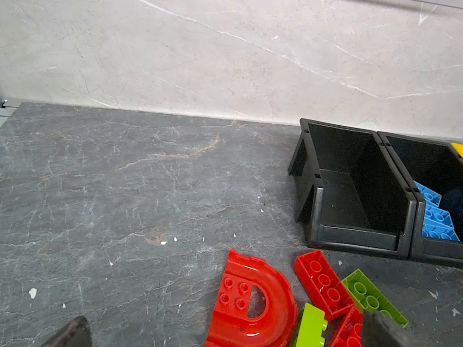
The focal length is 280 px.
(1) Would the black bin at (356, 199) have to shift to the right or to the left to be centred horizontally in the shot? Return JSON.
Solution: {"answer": "left"}
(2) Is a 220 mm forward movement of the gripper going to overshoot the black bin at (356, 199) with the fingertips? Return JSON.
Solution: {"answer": false}
